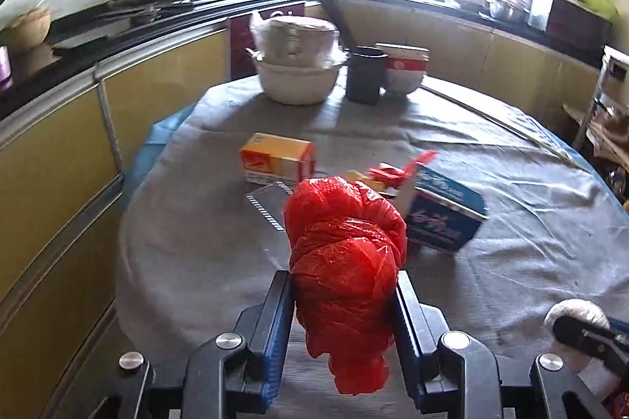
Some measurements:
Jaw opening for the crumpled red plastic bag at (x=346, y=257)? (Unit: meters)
It measures about 0.035 meters.

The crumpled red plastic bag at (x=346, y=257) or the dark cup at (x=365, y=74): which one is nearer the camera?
I'd say the crumpled red plastic bag.

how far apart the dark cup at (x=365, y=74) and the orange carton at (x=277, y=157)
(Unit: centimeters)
Just about 32.9 centimeters.

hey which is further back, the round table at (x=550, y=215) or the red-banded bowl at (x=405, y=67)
It would be the red-banded bowl.

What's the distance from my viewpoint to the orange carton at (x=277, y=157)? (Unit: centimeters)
It's roughly 36.8 centimeters from the lens.

